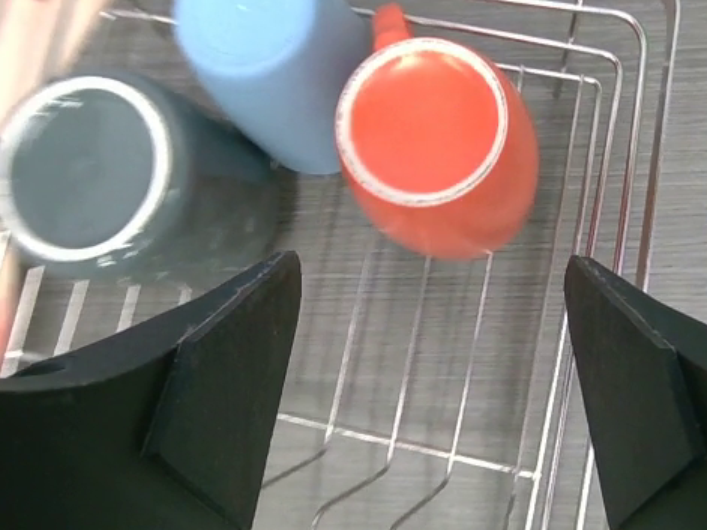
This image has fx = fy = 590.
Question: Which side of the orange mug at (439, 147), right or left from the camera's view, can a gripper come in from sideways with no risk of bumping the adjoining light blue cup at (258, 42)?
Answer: right

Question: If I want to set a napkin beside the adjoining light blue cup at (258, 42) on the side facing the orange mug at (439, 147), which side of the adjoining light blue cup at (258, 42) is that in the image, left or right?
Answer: right

